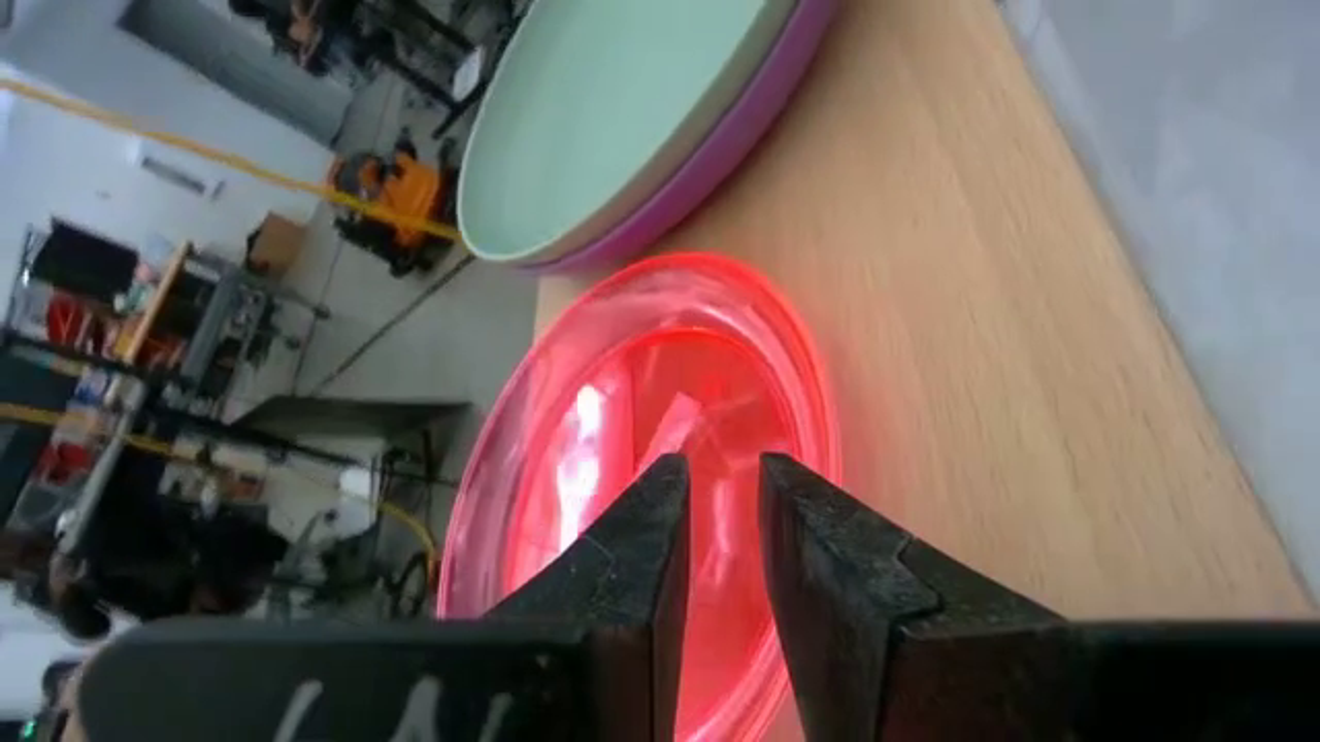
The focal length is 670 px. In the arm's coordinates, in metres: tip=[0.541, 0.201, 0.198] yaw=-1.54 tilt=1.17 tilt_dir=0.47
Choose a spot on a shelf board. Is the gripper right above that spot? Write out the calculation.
Shelf board: pixel (1032, 310)
Where the gripper would land: (840, 547)
Error right in the image ≈ 0.046 m
Error up in the image ≈ 0.033 m
Image right, in the arm's axes = (cos(yaw), sin(yaw)) = (cos(-1.54), sin(-1.54)) = (0.031, -1.000)
Image up, in the arm's axes = (-sin(yaw), cos(yaw)) = (1.000, 0.031)
Move = error right * image right + error up * image up = 0.046 * (0.031, -1.000) + 0.033 * (1.000, 0.031) = (0.034, -0.045) m
Goal = tip + move = (0.541, 0.201) + (0.034, -0.045) = (0.575, 0.156) m
Length of the move = sqrt(0.034^2 + (-0.045)^2) = 0.056 m
Lined up (within 0.02 m)? 0.056 >= 0.02, so no
